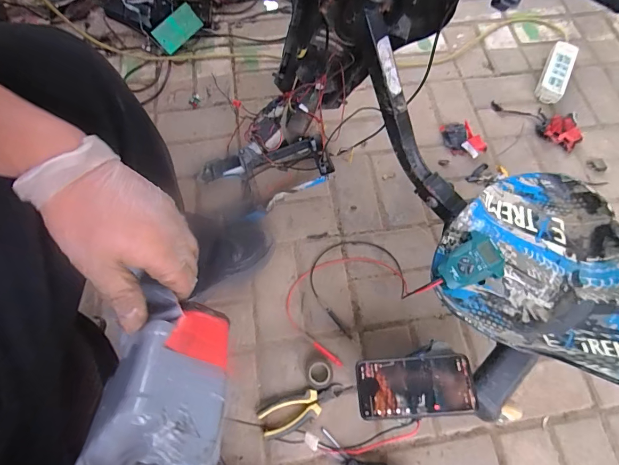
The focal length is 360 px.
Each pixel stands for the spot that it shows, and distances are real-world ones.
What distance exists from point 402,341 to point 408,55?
0.759m

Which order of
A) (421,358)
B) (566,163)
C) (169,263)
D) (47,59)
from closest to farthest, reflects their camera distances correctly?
(169,263)
(47,59)
(421,358)
(566,163)

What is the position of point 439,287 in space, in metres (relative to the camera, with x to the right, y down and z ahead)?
(0.195, 0.083, 0.544)

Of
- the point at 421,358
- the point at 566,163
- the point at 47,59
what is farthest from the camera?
the point at 566,163

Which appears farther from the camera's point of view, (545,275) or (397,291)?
(397,291)

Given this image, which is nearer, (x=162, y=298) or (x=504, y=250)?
(x=162, y=298)

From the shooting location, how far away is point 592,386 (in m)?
0.662

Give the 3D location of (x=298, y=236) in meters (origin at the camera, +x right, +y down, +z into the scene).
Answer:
(-0.024, 0.009, 0.774)

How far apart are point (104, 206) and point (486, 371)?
1.843 feet

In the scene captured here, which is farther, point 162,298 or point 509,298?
point 509,298

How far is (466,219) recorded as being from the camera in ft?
1.908

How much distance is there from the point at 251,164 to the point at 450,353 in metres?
0.556

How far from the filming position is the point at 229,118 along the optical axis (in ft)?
2.862

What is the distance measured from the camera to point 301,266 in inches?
29.56

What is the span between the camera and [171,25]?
0.938 m

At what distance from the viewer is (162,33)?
3.055 feet

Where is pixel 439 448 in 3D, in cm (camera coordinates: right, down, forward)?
(22.4, 37.2, 62.5)

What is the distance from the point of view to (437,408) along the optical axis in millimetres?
504

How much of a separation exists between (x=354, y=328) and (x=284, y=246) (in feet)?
0.718

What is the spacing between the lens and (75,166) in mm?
214

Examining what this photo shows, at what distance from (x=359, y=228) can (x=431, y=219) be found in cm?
16.2

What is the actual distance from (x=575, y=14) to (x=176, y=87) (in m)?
1.150

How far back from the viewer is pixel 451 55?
993 mm
